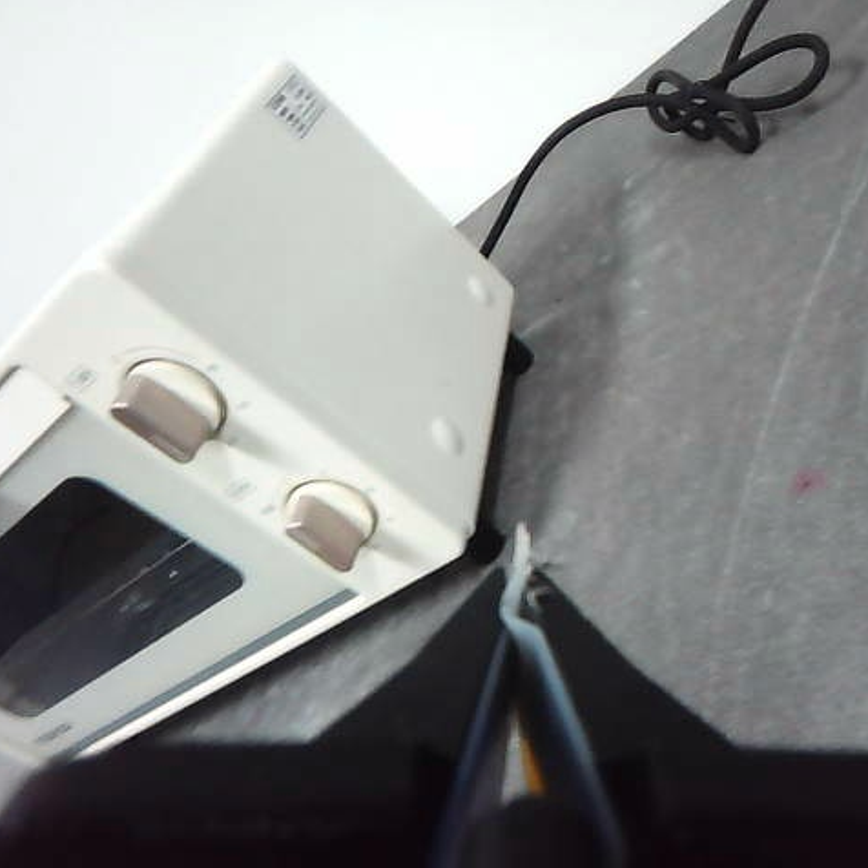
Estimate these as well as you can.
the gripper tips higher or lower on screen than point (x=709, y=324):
Lower.
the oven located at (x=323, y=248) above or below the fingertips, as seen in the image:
Above.
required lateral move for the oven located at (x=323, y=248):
Left.
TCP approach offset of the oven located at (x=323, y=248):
24.2cm.
